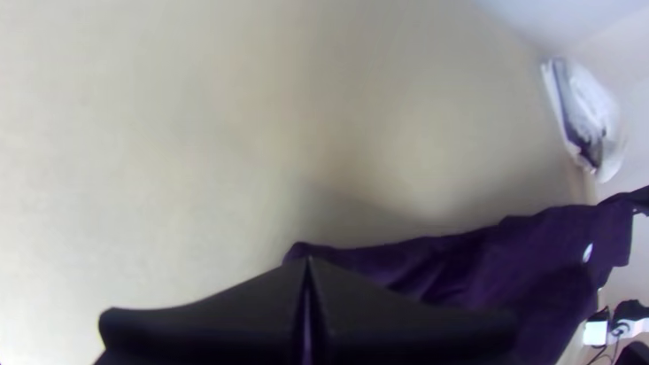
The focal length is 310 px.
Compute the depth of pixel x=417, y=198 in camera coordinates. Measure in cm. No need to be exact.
22 cm, roughly.

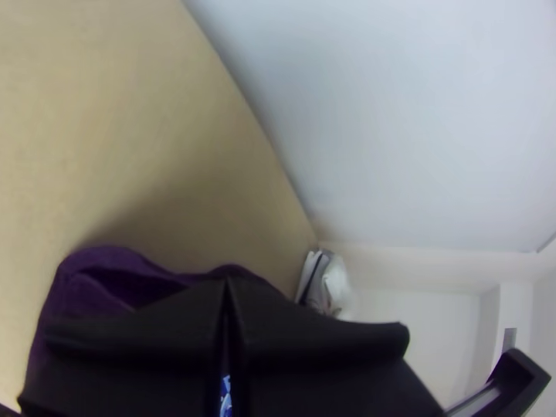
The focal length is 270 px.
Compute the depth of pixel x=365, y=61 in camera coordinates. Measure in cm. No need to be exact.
45 cm, roughly.

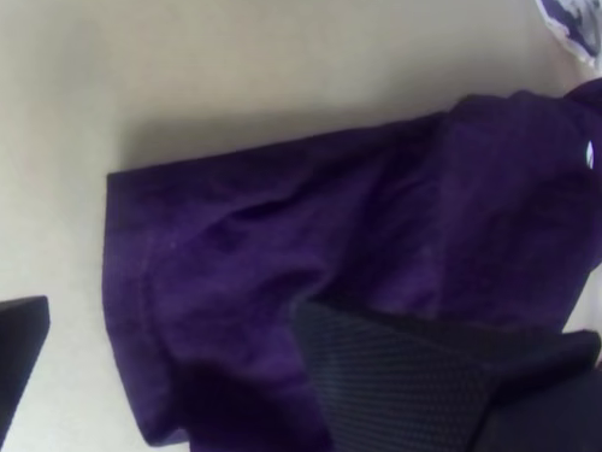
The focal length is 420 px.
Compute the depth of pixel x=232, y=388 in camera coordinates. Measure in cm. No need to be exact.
15 cm, roughly.

